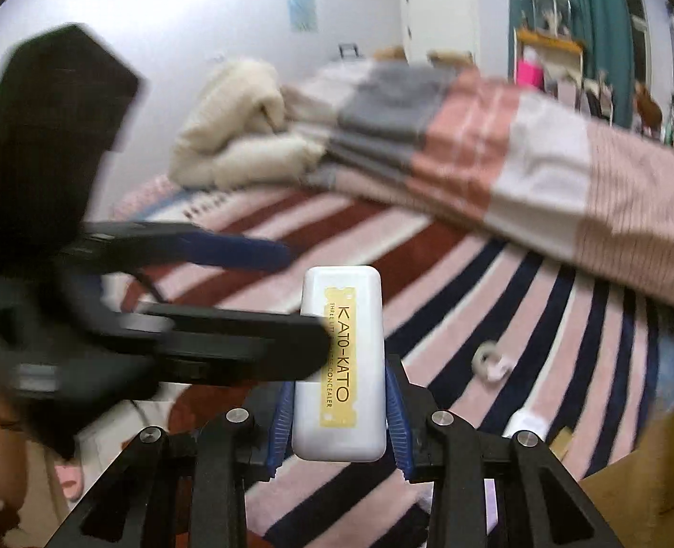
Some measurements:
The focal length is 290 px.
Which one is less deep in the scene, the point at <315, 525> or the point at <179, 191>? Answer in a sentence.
In this photo, of the point at <315, 525> and the point at <179, 191>, the one closer to the camera is the point at <315, 525>.
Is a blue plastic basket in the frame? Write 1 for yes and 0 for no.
0
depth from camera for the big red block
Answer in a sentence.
No big red block in view, so I can't say.
